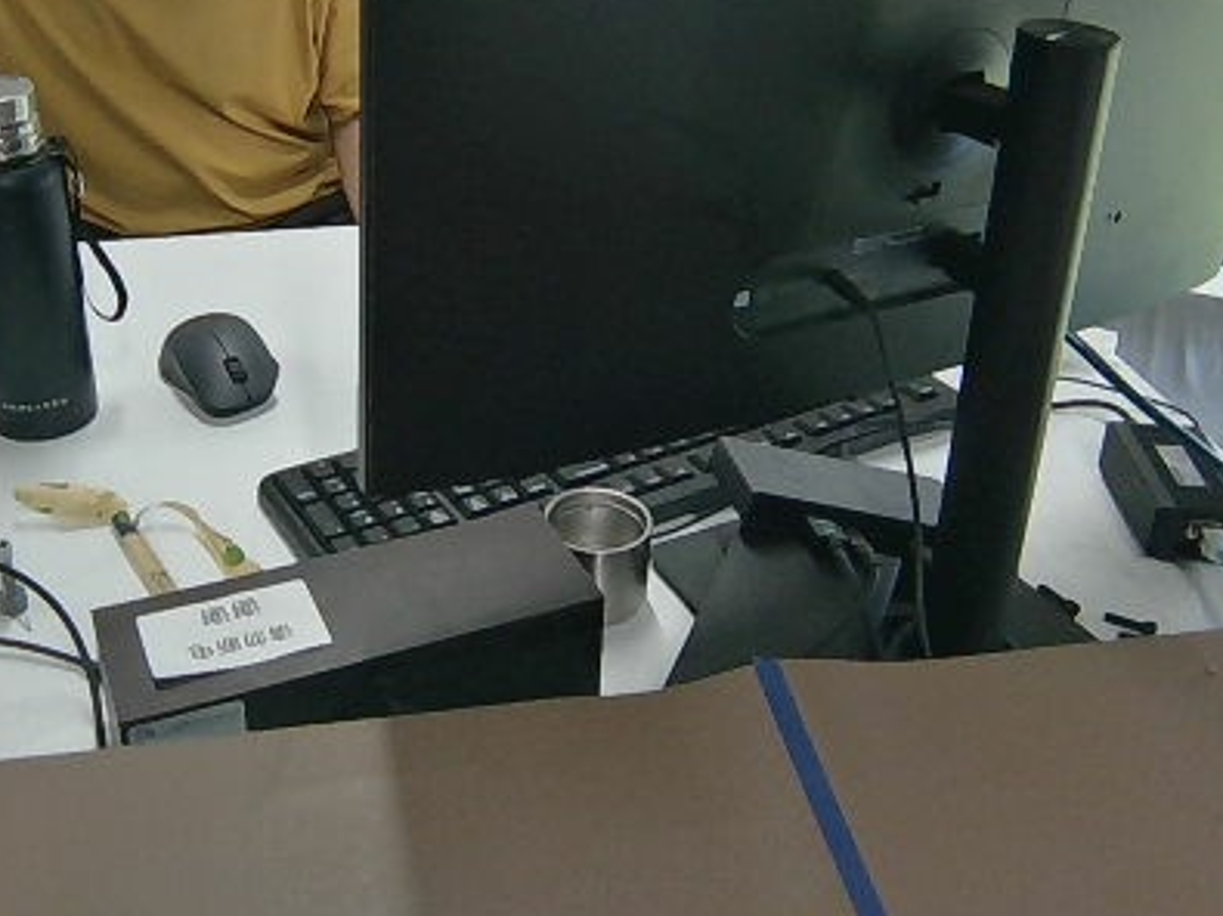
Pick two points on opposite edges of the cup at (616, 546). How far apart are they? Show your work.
Real size: about 6.6 cm
Edge pixels: (582, 488), (646, 598)
Size in the image = sqrt((646 - 582)^2 + (598 - 488)^2) = 127 px
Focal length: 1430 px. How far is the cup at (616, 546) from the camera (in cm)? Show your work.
Depth = focal length * real size / size in the image = 1430 * 6.6 / 127 = 74.3 cm
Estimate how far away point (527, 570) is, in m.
0.69
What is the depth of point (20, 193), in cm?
84.0
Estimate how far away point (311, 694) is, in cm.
63.0
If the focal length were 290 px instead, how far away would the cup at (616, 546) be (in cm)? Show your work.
Depth = focal length * real size / size in the image = 290 * 6.6 / 127 = 15.1 cm
